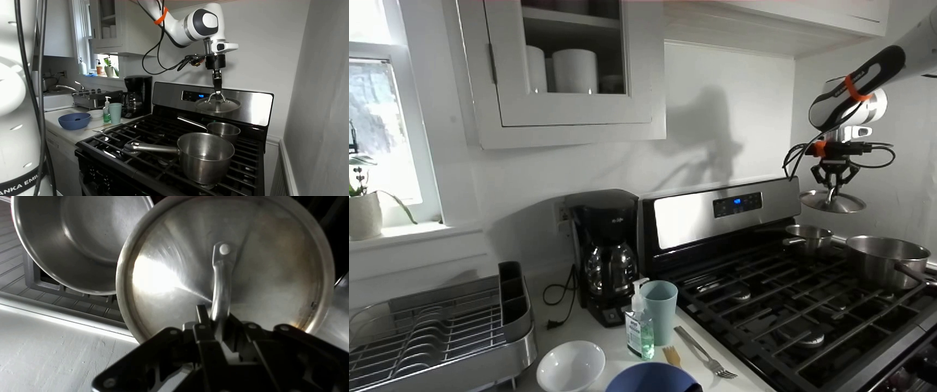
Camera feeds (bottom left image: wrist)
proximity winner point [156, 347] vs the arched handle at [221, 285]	point [156, 347]
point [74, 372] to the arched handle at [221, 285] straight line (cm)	38.4
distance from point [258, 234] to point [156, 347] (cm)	12.5
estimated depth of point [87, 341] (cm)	47.5
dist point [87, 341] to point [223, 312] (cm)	42.1
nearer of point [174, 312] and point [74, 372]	point [174, 312]
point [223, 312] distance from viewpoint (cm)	14.6
